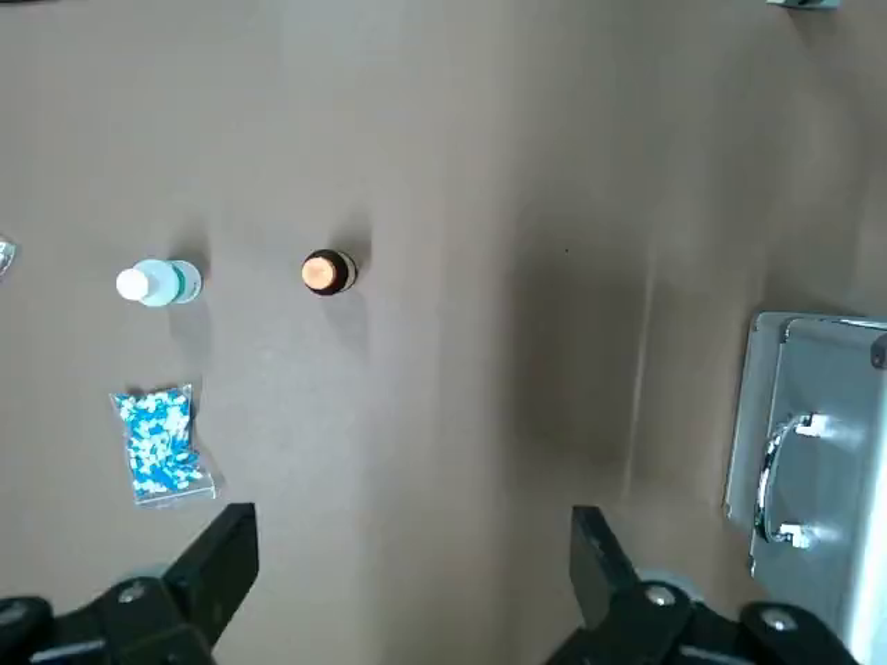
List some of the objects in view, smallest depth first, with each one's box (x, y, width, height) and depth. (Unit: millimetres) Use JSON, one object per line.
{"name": "metal box", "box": [725, 312, 162, 352], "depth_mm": 418}
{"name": "dark brown bottle", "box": [302, 249, 56, 47], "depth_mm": 496}
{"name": "white plastic bottle", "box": [116, 259, 86, 49], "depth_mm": 502}
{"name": "bag of blue pills", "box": [111, 385, 105, 122], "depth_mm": 606}

